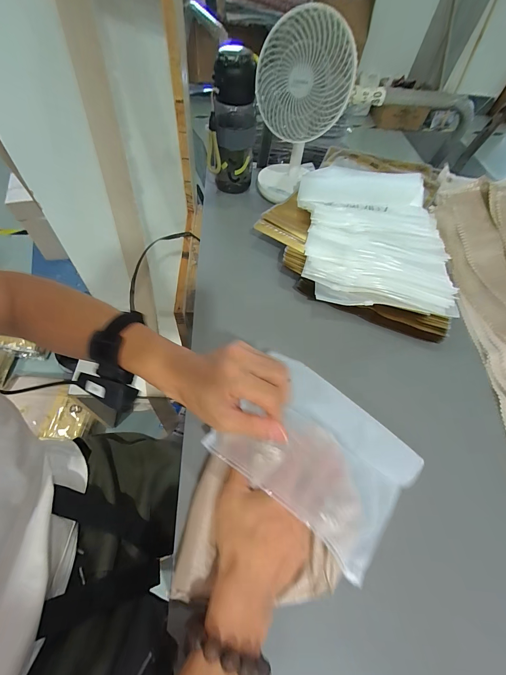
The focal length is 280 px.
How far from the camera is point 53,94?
1.482ft

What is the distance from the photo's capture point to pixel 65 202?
614 mm

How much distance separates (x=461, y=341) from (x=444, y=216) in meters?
0.30

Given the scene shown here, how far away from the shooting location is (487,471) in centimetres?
37.5

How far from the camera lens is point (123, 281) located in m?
0.81

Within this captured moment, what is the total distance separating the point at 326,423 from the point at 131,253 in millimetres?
517

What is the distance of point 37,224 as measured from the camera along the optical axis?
1.05 meters

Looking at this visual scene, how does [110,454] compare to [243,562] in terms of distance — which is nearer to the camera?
[243,562]

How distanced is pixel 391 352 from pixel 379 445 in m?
0.16

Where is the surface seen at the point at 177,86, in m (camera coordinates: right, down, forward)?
(-0.109, -0.358, 0.411)

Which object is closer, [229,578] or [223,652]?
[223,652]

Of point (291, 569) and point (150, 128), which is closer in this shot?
point (291, 569)

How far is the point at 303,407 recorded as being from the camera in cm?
36.0

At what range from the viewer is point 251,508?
0.888ft

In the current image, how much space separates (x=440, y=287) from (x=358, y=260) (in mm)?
129

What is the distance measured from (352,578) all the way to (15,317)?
17.33 inches

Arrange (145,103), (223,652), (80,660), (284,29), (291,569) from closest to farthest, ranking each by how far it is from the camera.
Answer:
(223,652) → (291,569) → (80,660) → (284,29) → (145,103)

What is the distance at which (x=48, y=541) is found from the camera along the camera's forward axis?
0.31 metres

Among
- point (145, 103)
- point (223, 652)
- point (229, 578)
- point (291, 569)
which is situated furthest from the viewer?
point (145, 103)

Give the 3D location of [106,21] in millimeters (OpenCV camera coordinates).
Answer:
(-209, -445, 405)

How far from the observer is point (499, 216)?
567 millimetres

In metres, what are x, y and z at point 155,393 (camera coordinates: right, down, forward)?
(-0.267, 0.154, 0.743)

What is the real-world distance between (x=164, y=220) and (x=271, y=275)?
0.32 metres
